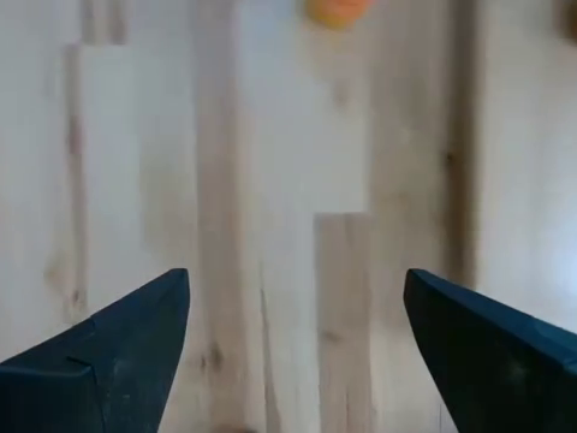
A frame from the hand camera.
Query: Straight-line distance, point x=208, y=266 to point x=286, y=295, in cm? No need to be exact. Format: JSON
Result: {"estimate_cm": 6}
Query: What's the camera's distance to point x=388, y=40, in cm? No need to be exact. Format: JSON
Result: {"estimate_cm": 31}
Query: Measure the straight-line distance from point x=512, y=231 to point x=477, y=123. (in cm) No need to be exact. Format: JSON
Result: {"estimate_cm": 8}
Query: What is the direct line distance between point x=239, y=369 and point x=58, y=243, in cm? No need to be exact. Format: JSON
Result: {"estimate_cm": 16}
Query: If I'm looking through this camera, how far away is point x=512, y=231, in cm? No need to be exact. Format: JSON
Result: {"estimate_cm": 29}
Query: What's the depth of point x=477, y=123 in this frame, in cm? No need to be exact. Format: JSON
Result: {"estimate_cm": 28}
